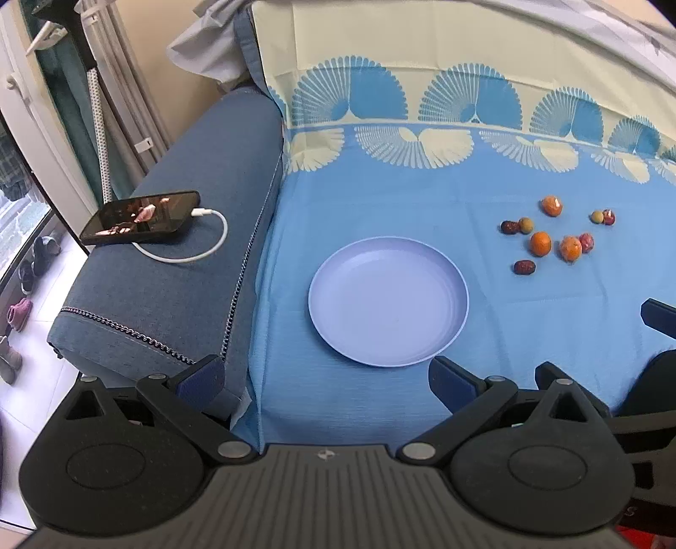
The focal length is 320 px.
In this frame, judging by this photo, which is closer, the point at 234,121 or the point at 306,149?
the point at 234,121

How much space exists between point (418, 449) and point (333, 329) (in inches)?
12.68

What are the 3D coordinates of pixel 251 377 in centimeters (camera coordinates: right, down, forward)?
(-8.9, 11.0, 34.2)

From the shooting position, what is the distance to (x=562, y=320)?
0.336 m

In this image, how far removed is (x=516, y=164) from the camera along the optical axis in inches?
22.07

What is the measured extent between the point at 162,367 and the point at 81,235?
0.729 feet

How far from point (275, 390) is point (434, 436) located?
0.985 feet

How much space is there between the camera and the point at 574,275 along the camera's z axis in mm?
374

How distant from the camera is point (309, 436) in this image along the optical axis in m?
0.309

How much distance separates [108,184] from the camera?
596 millimetres

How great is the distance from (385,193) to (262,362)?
0.370 m

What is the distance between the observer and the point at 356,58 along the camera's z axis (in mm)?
565

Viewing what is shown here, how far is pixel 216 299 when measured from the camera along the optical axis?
0.344 m

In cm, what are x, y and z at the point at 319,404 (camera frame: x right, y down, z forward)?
(-1.1, 13.5, 32.8)

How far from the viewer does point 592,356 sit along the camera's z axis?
293 mm

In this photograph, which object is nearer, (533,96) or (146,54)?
(533,96)

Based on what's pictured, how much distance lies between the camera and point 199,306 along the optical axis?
0.312 m

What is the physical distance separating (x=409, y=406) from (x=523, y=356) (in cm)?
15.5

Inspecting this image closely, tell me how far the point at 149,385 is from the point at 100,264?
11.29 inches

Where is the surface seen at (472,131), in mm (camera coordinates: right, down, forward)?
(345, -362, 637)

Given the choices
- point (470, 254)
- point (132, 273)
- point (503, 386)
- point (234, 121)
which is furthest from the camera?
point (234, 121)

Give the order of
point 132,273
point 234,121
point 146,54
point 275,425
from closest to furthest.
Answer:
point 132,273 → point 275,425 → point 234,121 → point 146,54

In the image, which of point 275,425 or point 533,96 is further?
point 533,96
